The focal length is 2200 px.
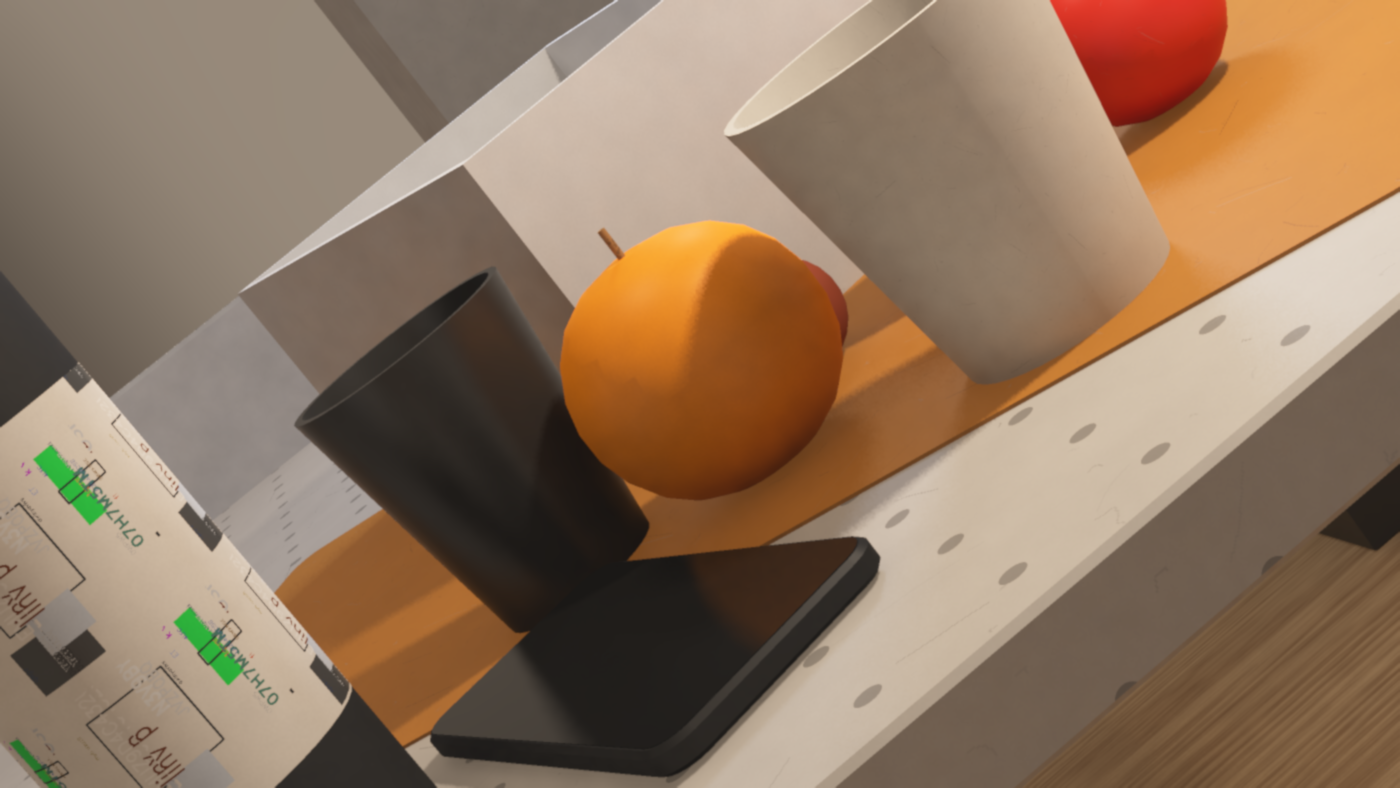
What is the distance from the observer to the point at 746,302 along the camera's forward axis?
60.7 cm

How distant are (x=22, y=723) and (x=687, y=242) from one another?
22.0 centimetres

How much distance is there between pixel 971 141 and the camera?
539 millimetres

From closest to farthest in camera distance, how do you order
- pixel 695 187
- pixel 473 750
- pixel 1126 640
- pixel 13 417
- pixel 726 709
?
pixel 1126 640 < pixel 726 709 < pixel 13 417 < pixel 473 750 < pixel 695 187

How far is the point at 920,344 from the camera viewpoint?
658 millimetres

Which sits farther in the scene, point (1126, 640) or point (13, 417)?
point (13, 417)

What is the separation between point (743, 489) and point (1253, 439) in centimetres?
21.4

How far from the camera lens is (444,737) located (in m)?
0.605

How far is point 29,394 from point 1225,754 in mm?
1647

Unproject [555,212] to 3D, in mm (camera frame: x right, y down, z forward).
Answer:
(-48, -61, 736)

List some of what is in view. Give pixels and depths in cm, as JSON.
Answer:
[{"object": "cup", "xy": [478, 453], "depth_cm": 64.5}]

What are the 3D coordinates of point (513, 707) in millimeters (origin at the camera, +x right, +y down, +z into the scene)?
(-50, 83, 584)

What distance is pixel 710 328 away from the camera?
0.603m

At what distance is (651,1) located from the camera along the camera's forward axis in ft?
3.169

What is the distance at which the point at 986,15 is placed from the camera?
1.756ft

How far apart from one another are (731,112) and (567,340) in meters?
0.168

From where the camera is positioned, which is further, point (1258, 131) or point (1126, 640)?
point (1258, 131)

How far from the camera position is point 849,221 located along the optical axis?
1.834ft
